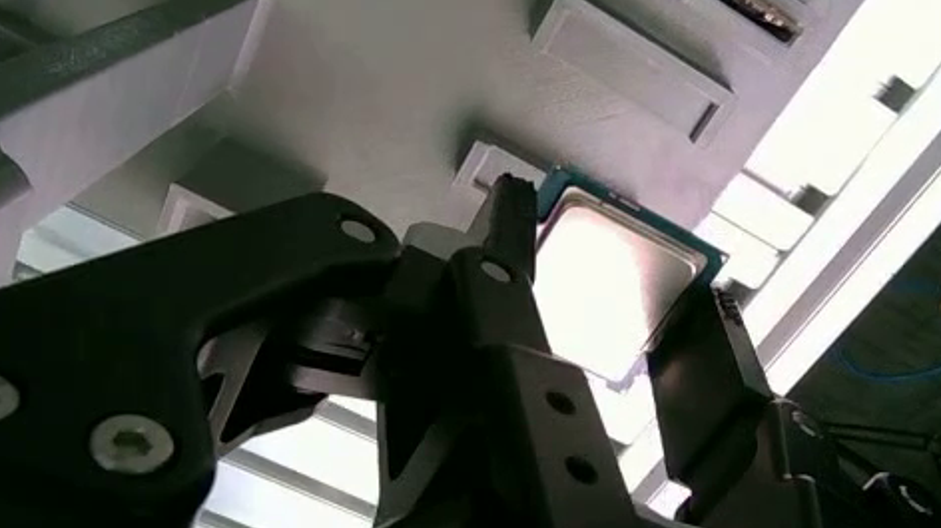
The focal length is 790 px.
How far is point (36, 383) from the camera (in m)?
0.066
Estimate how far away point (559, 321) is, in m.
0.152
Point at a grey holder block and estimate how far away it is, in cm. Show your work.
Location: (581, 34)
Endpoints: (546, 16), (723, 120)
Size in the image = √((723 - 546)² + (120 - 16)²) = 205 px
Physical size ≈ 5.7 cm
Depth = focal length × physical size / size in the image = 790 × 5.7 / 205 = 22.0 cm
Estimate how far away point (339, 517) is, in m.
0.330
